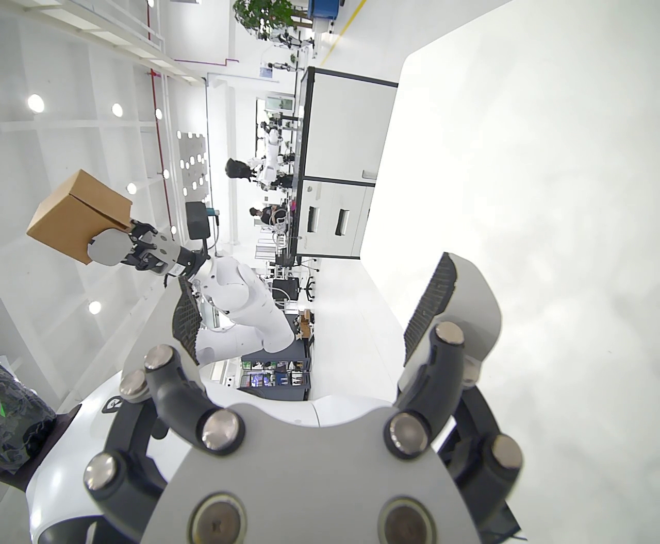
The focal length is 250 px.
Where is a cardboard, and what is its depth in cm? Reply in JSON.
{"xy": [81, 208], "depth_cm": 29.8}
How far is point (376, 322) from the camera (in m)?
2.235
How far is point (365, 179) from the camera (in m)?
1.031
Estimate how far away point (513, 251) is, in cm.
31.3
